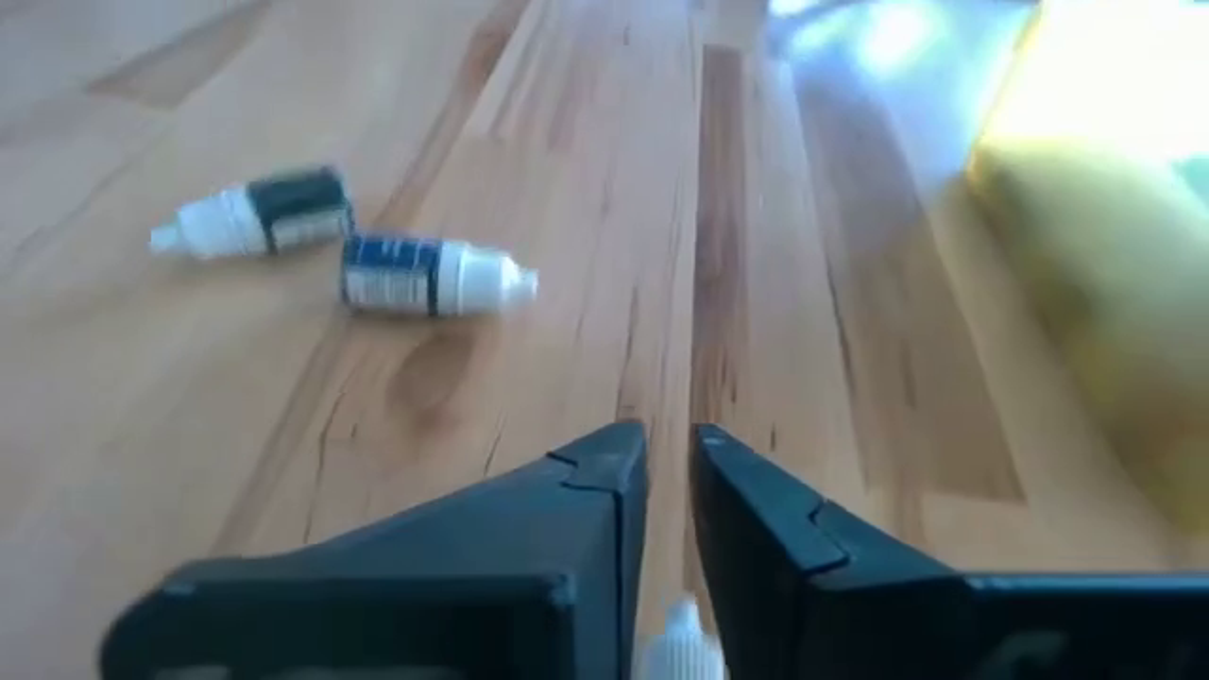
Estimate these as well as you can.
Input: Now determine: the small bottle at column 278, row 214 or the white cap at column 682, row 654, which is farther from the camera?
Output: the small bottle
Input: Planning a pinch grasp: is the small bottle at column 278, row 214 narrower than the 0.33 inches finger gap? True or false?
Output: false
